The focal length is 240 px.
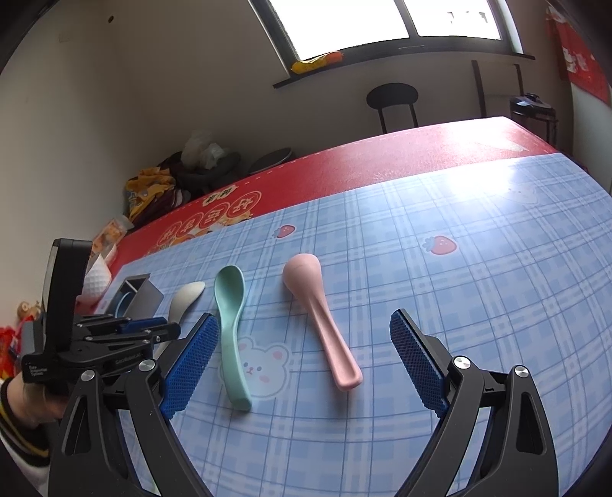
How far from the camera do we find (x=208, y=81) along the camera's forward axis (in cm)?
90.4

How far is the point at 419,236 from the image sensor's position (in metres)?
0.199

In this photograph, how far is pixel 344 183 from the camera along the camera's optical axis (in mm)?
323

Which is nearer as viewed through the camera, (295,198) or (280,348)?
(280,348)

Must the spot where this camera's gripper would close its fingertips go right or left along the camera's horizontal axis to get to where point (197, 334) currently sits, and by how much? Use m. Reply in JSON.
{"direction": "left", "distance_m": 0.046}

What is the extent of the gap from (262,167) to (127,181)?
68.5 cm

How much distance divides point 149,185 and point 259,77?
2.406 ft

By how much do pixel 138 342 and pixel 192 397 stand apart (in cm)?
6.6

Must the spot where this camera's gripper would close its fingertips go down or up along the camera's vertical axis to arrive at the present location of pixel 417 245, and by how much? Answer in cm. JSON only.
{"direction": "up", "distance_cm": 4.4}

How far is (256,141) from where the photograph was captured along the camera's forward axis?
1120 millimetres

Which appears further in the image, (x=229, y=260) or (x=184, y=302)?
(x=229, y=260)

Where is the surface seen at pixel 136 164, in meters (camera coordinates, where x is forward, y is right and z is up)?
(0.958, -0.873, 0.475)

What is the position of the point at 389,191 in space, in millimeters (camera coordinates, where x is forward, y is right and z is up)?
(267, 106, 76)

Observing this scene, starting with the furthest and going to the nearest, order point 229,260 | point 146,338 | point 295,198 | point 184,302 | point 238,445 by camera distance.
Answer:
point 295,198 > point 229,260 > point 184,302 > point 146,338 > point 238,445

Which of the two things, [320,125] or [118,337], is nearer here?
[118,337]

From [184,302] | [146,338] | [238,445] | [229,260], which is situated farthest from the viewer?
[229,260]

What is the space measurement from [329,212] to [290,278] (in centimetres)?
11.6

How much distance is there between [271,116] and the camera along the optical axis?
1.027 meters

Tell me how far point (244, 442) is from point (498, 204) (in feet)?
1.021

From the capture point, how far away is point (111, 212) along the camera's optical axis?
80.9cm

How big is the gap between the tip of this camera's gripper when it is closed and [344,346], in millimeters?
40

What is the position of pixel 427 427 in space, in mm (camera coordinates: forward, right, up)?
(92, 71, -97)

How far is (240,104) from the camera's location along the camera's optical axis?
0.990 metres

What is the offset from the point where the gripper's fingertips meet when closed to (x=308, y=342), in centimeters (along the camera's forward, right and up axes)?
(3.9, 0.4, -2.9)

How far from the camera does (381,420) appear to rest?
0.107 m

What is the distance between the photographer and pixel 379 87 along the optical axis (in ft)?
2.698

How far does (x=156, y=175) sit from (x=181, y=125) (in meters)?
0.395
